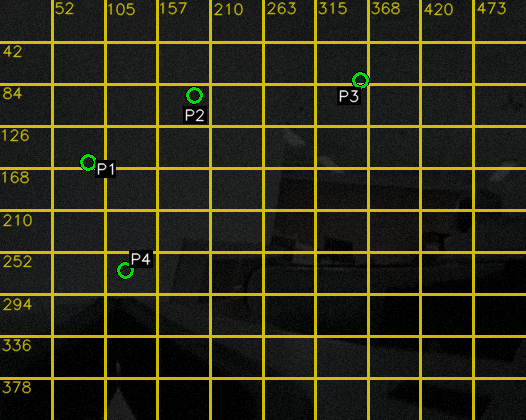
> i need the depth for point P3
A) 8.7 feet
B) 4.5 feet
A) 8.7 feet
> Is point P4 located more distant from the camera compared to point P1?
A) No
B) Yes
B) Yes
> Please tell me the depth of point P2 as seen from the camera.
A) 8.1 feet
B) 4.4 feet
B) 4.4 feet
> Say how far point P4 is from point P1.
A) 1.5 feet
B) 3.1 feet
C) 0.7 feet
A) 1.5 feet
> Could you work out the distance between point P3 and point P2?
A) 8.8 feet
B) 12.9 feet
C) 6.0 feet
C) 6.0 feet
